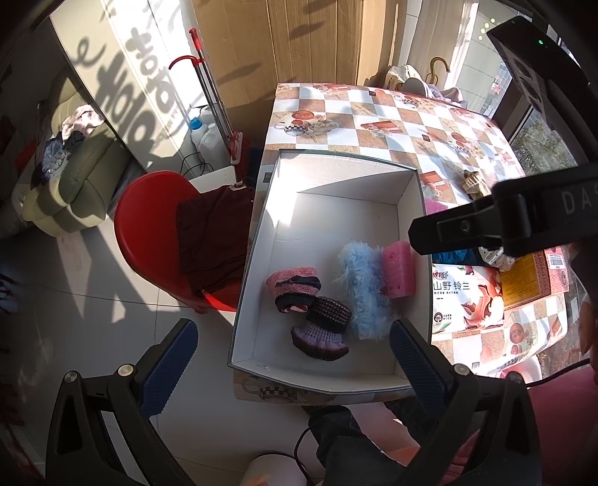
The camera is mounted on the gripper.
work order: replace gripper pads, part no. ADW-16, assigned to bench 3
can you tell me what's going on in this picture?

an open box holding a few soft, colorful items sits on a table in a sunlit room, with black gripper jaws in the foreground.

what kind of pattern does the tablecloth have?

a checkered pattern

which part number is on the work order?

ADW-16

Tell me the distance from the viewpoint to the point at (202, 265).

The point at (202, 265) sits 607 mm from the camera.

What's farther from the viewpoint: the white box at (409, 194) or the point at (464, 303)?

Between the white box at (409, 194) and the point at (464, 303), the one lying at greater depth is the white box.

